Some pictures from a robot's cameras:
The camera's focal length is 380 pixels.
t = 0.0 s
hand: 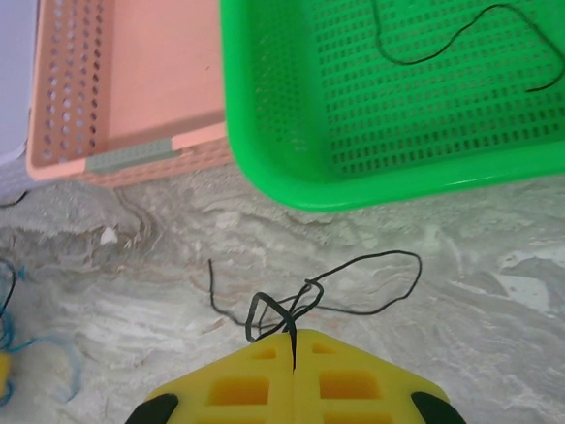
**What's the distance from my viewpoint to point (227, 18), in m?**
Looks like 0.258 m.

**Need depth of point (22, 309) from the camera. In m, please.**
Maybe 0.399 m.

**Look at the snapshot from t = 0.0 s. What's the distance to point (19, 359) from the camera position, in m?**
Estimated at 0.387 m.

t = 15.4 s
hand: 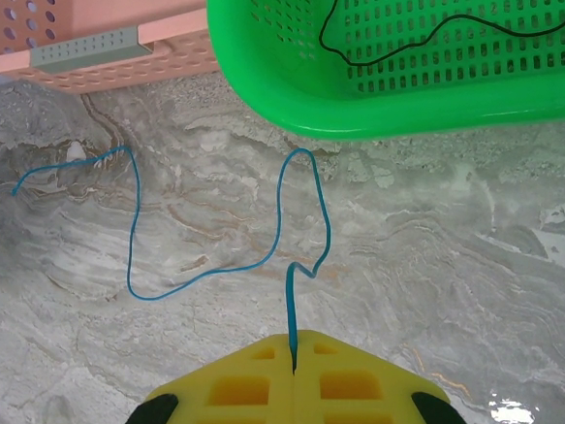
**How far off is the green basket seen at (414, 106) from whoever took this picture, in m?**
That's 0.143 m.

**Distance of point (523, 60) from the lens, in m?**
Approximately 0.213 m.

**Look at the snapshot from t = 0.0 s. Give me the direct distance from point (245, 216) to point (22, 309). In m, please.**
~0.268 m

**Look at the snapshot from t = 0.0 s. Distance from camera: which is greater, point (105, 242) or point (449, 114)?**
Point (105, 242) is farther.

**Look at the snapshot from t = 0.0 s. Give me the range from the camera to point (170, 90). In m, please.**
Maybe 0.388 m.

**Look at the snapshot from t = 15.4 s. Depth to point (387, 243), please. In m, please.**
Depth: 0.237 m.

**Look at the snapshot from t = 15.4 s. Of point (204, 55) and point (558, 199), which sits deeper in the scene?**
Point (204, 55) lies farther out.

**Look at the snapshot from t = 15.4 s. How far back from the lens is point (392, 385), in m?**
About 0.065 m.

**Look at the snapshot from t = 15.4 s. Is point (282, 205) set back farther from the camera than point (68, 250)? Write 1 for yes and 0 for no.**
0

